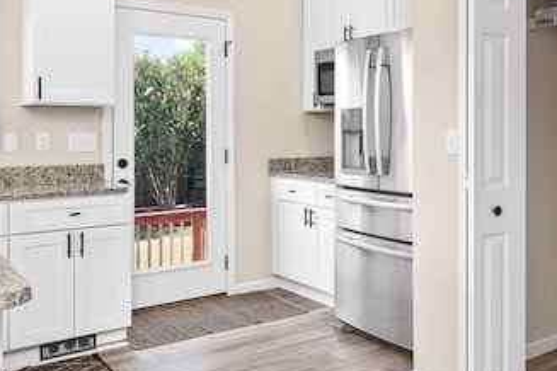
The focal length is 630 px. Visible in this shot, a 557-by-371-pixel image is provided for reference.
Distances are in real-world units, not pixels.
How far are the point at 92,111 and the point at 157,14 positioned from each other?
0.82 m

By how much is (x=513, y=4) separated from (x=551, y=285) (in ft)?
5.77

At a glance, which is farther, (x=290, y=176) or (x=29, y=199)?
(x=290, y=176)

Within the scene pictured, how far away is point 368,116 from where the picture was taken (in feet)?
11.7

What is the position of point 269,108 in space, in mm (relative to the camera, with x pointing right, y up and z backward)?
(-60, 615, -4989)

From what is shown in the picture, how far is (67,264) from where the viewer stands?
3736 mm

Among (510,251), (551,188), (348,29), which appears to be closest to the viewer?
(510,251)

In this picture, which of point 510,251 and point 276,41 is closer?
point 510,251

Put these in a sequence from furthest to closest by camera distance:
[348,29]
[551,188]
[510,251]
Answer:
[348,29] → [551,188] → [510,251]

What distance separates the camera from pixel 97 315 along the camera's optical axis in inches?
151

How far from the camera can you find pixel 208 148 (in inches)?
188

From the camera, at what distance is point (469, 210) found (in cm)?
242

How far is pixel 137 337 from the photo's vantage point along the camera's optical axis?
159 inches

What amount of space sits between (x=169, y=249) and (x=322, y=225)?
111 centimetres

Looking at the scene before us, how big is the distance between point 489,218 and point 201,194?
2.71m

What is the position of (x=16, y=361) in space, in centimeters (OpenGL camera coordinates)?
(-136, -91, -367)

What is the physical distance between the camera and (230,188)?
484 centimetres

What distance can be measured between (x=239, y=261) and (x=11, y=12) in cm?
230

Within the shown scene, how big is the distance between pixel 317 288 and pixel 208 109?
5.00 feet

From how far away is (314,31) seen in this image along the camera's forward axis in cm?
493

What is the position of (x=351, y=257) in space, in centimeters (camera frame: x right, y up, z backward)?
(45, -43, -386)

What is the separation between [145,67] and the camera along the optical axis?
4.50 m

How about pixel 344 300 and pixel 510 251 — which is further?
pixel 344 300
